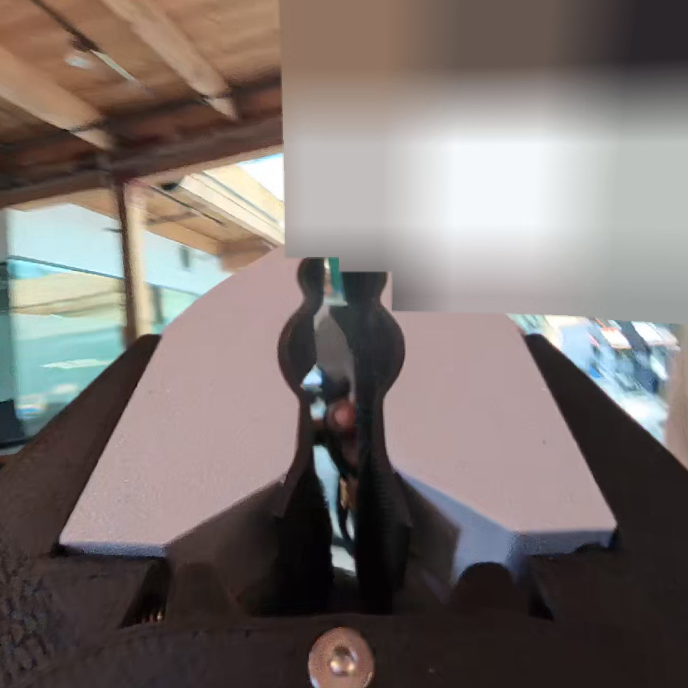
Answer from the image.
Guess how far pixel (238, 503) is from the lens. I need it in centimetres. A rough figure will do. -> Roughly 7 centimetres.
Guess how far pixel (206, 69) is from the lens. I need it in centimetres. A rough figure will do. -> Roughly 410 centimetres.
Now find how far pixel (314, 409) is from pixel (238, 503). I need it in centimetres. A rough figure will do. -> Roughly 20 centimetres.
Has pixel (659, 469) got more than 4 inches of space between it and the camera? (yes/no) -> No.
